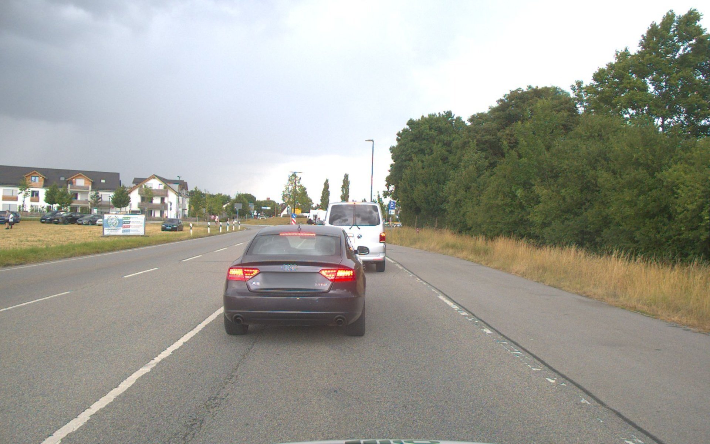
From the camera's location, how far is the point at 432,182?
51.0 metres

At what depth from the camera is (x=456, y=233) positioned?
36535mm

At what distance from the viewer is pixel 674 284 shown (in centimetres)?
1326

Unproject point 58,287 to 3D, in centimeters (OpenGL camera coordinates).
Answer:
(-656, -142, -1295)

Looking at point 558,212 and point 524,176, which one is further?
point 524,176

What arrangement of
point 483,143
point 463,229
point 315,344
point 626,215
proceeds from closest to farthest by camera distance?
1. point 315,344
2. point 626,215
3. point 463,229
4. point 483,143

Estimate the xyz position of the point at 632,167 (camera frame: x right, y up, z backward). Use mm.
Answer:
(9810, 1737, -21553)

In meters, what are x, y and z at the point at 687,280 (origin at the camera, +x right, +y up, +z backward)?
(7.45, -1.34, -13.59)

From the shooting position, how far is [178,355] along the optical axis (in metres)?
6.67

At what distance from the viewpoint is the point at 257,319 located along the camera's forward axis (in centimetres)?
694

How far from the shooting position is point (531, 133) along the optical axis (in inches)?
1188

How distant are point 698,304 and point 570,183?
16.8 meters

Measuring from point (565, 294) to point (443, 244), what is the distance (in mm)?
19726

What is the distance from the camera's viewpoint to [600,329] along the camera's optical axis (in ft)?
29.5

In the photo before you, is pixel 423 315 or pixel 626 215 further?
pixel 626 215

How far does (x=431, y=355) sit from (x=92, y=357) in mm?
3755

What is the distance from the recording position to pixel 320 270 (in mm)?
6936

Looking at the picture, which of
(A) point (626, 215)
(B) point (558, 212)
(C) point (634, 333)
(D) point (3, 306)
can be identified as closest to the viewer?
(C) point (634, 333)

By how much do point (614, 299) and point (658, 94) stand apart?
2412 cm

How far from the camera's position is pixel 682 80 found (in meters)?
31.7

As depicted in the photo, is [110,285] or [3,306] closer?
[3,306]

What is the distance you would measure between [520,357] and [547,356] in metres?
0.38

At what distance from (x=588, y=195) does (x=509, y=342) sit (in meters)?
20.5
